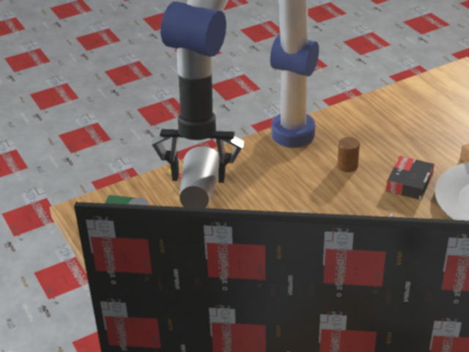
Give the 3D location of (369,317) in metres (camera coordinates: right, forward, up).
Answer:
(0.171, 1.108, -0.179)

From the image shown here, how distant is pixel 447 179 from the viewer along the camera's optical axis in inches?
66.72

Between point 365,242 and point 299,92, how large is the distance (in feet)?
2.48

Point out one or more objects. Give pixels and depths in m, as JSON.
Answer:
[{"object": "box", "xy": [410, 177], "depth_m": 1.679}]

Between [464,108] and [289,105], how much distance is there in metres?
0.41

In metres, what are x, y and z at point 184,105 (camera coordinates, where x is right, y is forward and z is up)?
(-0.078, 1.358, 0.108)

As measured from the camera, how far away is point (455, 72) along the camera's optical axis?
2.02 meters

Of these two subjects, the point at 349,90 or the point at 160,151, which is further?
the point at 349,90

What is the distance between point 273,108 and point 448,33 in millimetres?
866

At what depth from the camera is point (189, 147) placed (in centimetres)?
293.5

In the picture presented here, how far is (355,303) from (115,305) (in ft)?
1.02

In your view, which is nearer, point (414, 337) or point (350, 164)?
point (414, 337)

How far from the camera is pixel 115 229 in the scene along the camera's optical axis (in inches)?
41.58

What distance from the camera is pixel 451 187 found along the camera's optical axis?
168.1 centimetres

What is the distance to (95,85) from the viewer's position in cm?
324.7

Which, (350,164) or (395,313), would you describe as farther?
(350,164)

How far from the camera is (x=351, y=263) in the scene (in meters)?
1.05

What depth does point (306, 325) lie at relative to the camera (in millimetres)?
1130
